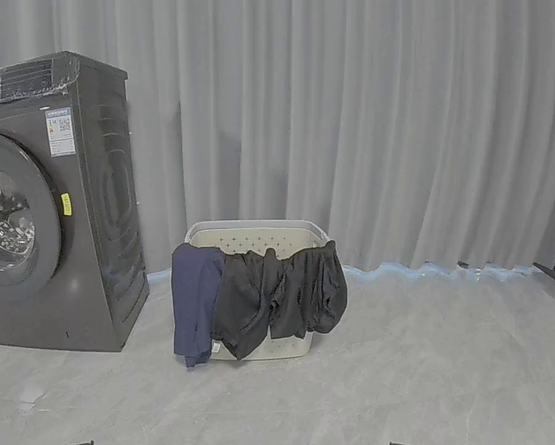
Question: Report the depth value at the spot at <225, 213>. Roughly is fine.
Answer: 1.36 metres

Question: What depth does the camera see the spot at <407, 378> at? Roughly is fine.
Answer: 0.84 metres

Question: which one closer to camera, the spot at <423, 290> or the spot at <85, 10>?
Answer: the spot at <85, 10>

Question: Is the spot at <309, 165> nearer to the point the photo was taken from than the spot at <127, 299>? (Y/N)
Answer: N

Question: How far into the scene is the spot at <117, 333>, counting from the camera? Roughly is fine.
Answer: 0.84 metres

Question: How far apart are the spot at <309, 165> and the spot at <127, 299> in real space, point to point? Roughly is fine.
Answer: 0.86 metres

